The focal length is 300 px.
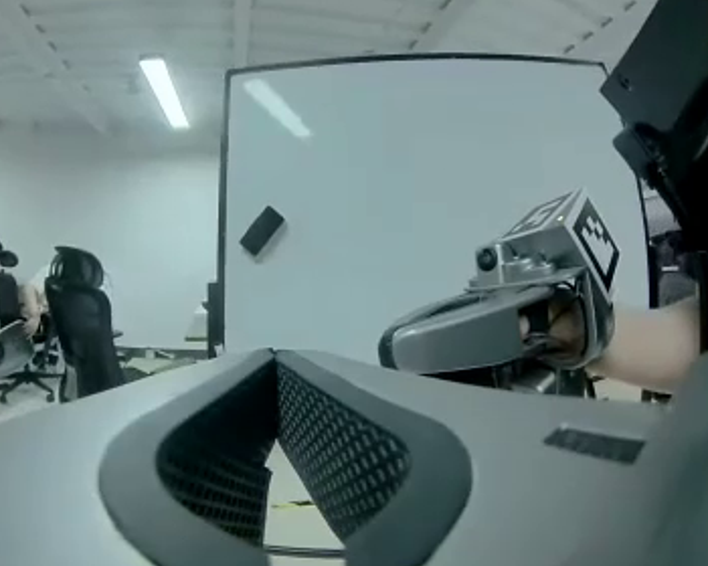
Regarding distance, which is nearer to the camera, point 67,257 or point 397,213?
point 397,213

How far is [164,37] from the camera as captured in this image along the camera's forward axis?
1520mm

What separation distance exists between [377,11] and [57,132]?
3983 mm

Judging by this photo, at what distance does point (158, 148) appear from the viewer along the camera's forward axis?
2.906 metres

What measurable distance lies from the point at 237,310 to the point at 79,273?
0.793 m

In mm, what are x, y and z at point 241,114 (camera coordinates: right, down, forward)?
(-273, -417, 643)

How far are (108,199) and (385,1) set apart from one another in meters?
3.547

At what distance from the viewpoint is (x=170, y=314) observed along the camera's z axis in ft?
10.422

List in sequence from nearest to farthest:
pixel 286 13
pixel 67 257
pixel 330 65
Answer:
pixel 330 65 → pixel 67 257 → pixel 286 13

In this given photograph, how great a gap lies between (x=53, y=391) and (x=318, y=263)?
8.841ft

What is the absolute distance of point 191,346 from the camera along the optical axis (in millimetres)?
3299

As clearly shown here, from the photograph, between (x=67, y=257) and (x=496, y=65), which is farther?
(x=67, y=257)

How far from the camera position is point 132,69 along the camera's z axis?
179.8cm

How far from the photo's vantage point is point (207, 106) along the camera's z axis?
2704 millimetres

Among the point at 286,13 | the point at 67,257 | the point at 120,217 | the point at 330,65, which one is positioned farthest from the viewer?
the point at 120,217

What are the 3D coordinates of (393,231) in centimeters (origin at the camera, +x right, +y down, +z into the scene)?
(9.1, -11.4, 69.8)

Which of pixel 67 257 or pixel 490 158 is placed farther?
pixel 67 257

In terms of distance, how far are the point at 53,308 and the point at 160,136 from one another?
2941mm

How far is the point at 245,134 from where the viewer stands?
2.125 feet

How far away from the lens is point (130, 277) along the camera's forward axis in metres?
2.929

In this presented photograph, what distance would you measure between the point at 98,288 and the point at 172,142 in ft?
9.653

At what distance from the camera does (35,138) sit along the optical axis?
2.192m

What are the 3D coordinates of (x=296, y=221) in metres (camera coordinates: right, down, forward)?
(-0.129, -0.138, 0.676)
